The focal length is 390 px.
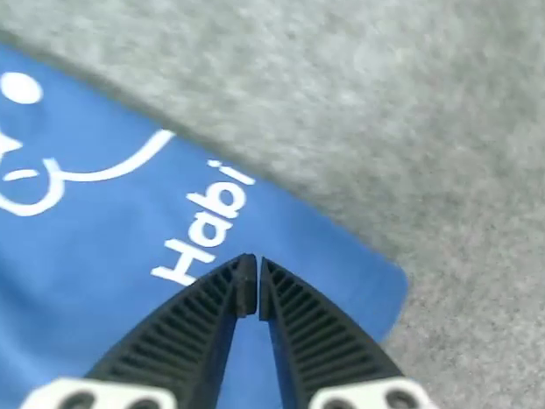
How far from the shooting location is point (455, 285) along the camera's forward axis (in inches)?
7.16

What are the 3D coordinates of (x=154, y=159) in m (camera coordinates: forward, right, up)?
(0.160, -0.047, 0.018)

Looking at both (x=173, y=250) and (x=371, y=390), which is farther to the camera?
(x=173, y=250)

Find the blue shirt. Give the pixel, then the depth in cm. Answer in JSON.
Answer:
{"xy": [101, 256], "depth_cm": 16.6}

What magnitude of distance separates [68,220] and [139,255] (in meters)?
0.031

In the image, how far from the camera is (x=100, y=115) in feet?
0.515

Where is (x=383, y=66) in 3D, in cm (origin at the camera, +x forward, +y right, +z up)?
(16.0, 4.5, 5.7)

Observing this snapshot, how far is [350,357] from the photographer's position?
8.6cm

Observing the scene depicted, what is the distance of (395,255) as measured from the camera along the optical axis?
17.7cm

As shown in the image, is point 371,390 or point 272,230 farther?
point 272,230

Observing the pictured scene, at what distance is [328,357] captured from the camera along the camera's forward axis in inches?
3.46

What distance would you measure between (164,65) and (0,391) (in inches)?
6.35

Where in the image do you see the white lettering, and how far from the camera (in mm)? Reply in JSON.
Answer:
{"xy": [201, 229], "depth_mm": 167}

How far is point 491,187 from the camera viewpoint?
0.173 m

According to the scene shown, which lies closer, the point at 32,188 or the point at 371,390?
the point at 371,390

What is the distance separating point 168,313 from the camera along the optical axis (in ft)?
0.327

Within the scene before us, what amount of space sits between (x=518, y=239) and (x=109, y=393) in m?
0.179

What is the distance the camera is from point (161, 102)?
0.520 ft

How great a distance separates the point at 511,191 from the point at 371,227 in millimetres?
64
